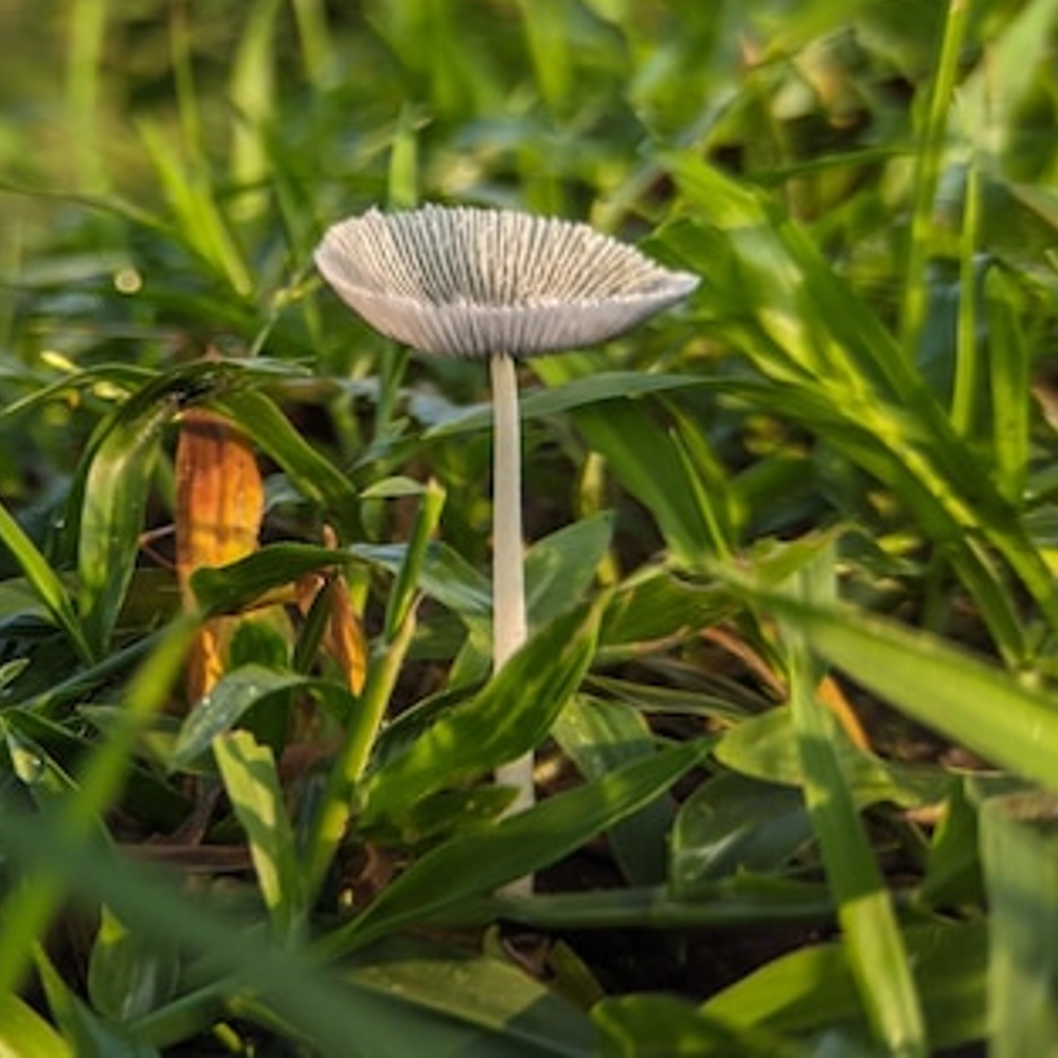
Measured from the camera, the thin white stalk at pixel (508, 549) is 0.251 m away.
The z-distance from the camera to the green grass blade at pixel (515, 846) is 0.252 m.
In camera coordinates, the mushroom at pixel (498, 322) has a depth of 0.245 m.
From the viewpoint of this photo, point (491, 768) is 0.258 m away.
The green grass blade at pixel (515, 846) and the thin white stalk at pixel (508, 549) sit about 0.025 m from each other.
By my estimate, point (772, 779) is 0.260 m from the camera.
Relative to the camera, point (1025, 640) sits at a depth of 0.293 m.
The camera is separated from point (488, 278) by 0.255 m.
